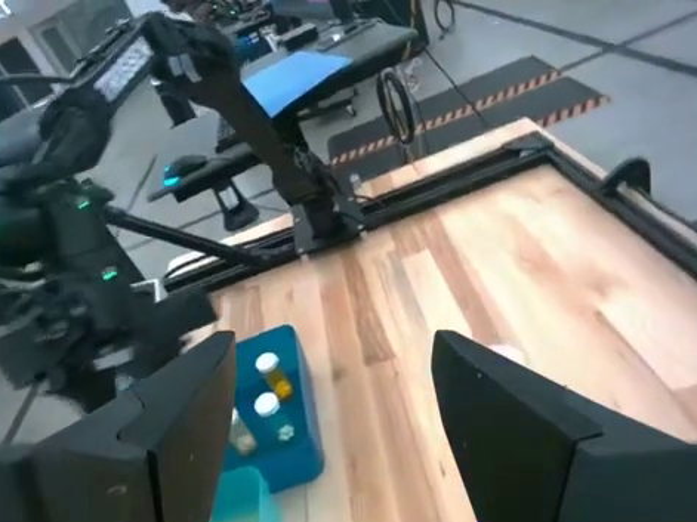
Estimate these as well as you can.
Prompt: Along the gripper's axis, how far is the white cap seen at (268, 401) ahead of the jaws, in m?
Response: 0.345 meters forward.

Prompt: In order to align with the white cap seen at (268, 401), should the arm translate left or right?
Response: Going by the photo, left.

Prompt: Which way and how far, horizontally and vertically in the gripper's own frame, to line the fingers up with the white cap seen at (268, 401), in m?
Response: Shift 0.033 meters left and 0.263 meters down.

